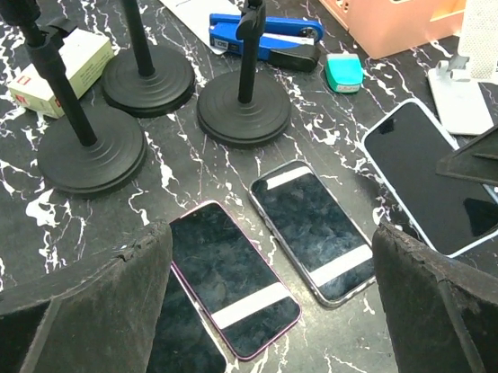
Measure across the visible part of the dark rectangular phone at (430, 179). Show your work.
Physical size ≈ 15.0 cm
Edges: (384, 118), (479, 243)
Size in pixels = sqrt((479 - 384)^2 + (243 - 118)^2) = 157 px
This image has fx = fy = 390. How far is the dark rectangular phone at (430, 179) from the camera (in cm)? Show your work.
Depth = focal length * physical size / size in pixels = 390 * 15.0 / 157 = 37.3 cm
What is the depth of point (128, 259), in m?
0.106
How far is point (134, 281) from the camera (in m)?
0.110
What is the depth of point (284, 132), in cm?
45.9
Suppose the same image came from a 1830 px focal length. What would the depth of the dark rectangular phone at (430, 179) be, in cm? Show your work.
Depth = focal length * physical size / size in pixels = 1830 * 15.0 / 157 = 174.8 cm
